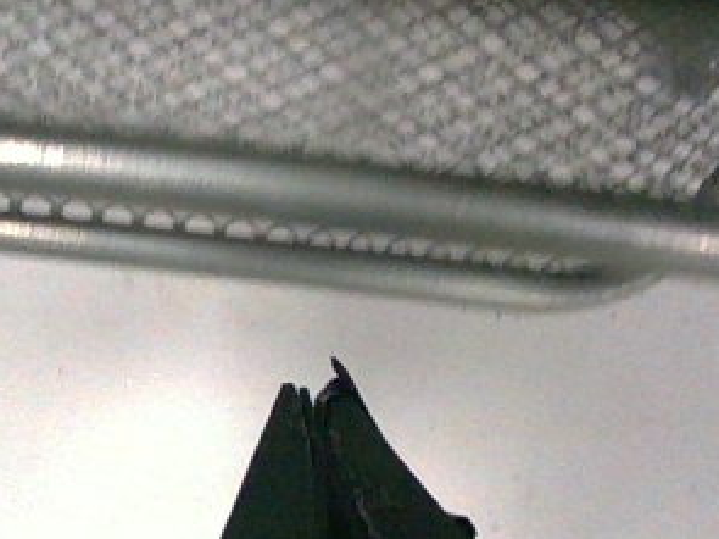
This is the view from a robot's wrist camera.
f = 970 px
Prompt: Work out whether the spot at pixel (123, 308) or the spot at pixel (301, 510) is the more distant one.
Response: The spot at pixel (123, 308)

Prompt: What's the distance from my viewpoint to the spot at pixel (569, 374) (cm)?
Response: 19.6 cm

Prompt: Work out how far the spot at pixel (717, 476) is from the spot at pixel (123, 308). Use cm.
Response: 11.8 cm

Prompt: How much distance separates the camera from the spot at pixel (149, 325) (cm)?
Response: 18.2 cm

